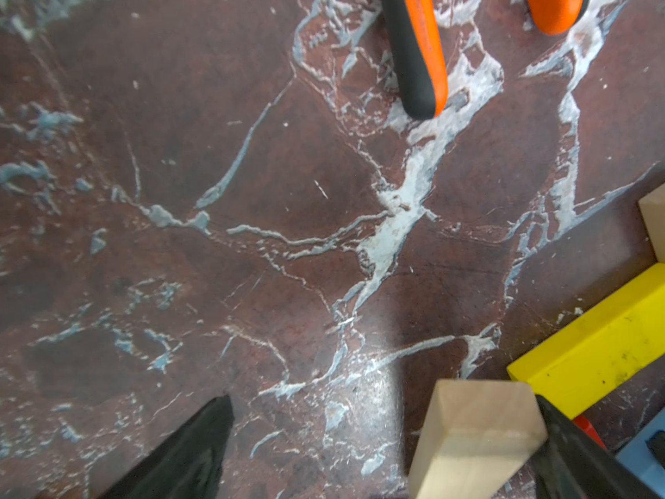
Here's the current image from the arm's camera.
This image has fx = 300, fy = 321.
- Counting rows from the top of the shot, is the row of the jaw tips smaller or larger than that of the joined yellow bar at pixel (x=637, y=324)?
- The row number is larger for the jaw tips.
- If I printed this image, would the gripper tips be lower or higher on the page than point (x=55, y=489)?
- In the image, the gripper tips appear higher than point (x=55, y=489).
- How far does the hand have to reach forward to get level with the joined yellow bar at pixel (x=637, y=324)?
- Estimated 0.042 m.
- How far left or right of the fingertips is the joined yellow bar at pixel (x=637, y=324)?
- Just about 0.118 m to the right.
